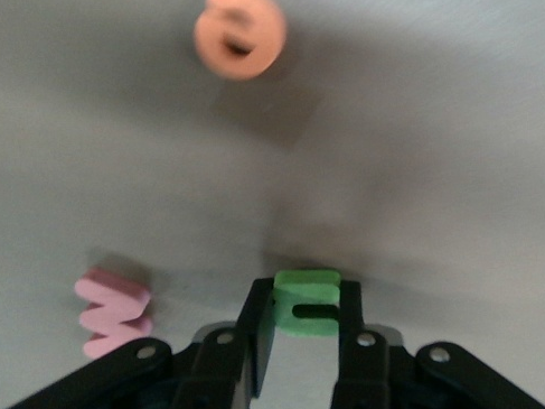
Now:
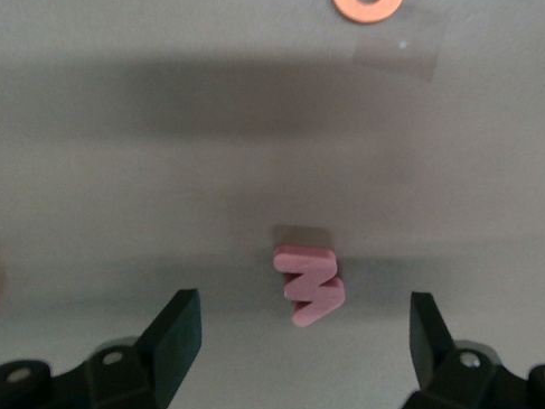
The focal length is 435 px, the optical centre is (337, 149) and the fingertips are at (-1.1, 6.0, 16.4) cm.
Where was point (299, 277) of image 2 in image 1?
[99, 309]
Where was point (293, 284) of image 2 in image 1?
[91, 313]
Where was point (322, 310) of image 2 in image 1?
[118, 348]
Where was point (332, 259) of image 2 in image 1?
[143, 299]
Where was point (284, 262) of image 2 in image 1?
[87, 288]
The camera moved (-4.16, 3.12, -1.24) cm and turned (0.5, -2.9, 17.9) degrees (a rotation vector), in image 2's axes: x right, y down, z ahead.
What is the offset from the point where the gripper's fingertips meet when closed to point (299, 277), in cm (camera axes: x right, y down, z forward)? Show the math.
Match in image 1: (99, 309)
Lens distortion: small
Without the rotation = (99, 309) rotated by (-0.5, 2.9, -17.9) degrees = (185, 371)
Parallax in x = 185 − 299 = -114 px
Pixels from centre = 185 − 337 = -152 px
Depth = (focal length × move right − pixels from centre × move ahead) ÷ parallax = (435 × (-4.16) − (-152) × (-1.24)) ÷ (-114) = (-1809.6 − 188.48) ÷ (-114) = -1998.08 ÷ (-114) = 17.5 cm
Right of the camera = (x − centre x) × depth ÷ focal length = (299 − 337) × 17.5 ÷ 435 = -1.5 cm
Down from the camera = (y − centre y) × depth ÷ focal length = (277 − 149) × 17.5 ÷ 435 = 5.1 cm
From the fingertips = (right, down, depth) − fingertips = (-1.5, 5.1, 17.5) − (-1.1, 6.0, 16.4) = (-0.4, -0.9, 1.1) cm
Would the fingertips close on that exact spot? maybe
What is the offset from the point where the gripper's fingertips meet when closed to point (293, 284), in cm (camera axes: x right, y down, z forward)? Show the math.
Match in image 1: (91, 313)
Lens distortion: small
Without the rotation = (91, 313) rotated by (-0.5, 2.9, -17.9) degrees = (179, 376)
Parallax in x = 179 − 293 = -114 px
Pixels from centre = 179 − 337 = -158 px
Depth = (focal length × move right − pixels from centre × move ahead) ÷ parallax = (435 × (-4.16) − (-158) × (-1.24)) ÷ (-114) = (-1809.6 − 195.92) ÷ (-114) = -2005.52 ÷ (-114) = 17.6 cm
Right of the camera = (x − centre x) × depth ÷ focal length = (293 − 337) × 17.6 ÷ 435 = -1.8 cm
Down from the camera = (y − centre y) × depth ÷ focal length = (284 − 149) × 17.6 ÷ 435 = 5.5 cm
From the fingertips = (right, down, depth) − fingertips = (-1.8, 5.5, 17.6) − (-1.1, 6.0, 16.4) = (-0.7, -0.5, 1.2) cm
Would the fingertips close on that exact spot? maybe
